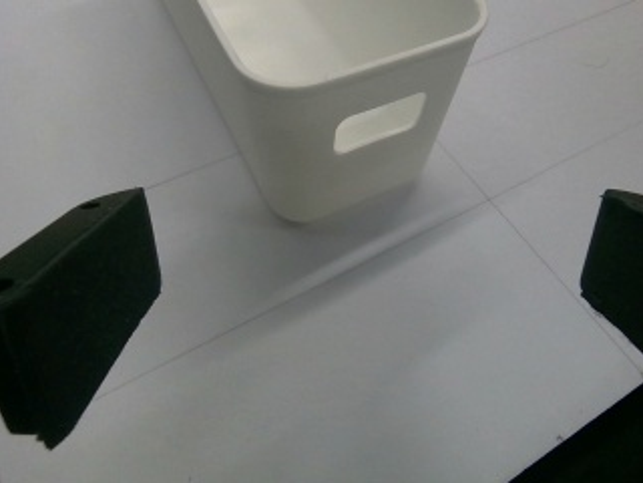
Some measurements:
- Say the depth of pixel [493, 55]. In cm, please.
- 28.8 cm
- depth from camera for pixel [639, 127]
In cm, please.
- 25.5 cm
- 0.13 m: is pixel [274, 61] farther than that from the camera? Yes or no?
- Yes
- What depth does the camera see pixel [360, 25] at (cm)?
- 26.2 cm
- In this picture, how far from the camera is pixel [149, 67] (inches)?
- 11.1 in
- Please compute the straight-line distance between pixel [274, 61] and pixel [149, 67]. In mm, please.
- 79 mm
